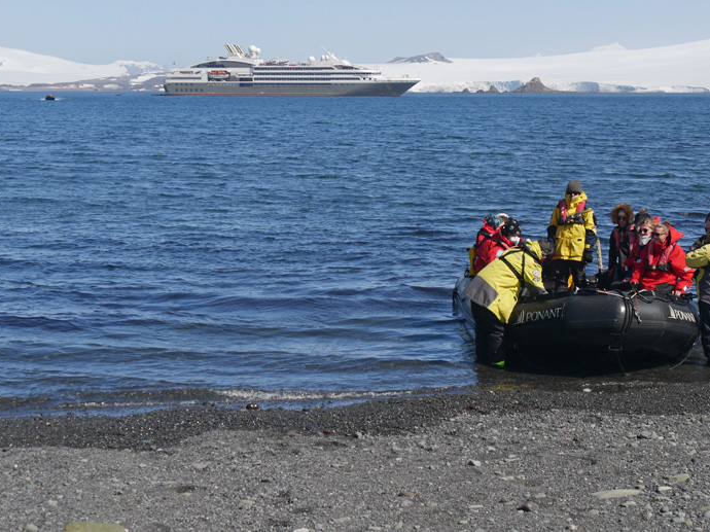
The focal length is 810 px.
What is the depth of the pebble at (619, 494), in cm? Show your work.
Edges: (592, 495), (641, 491)
True size ~ 34.0 cm
Size in pixels = sqrt((641 - 592)**2 + (495 - 491)**2) = 49 px
Depth = focal length * true size / size in pixels = 810 * 34.0 / 49 = 562.0 cm
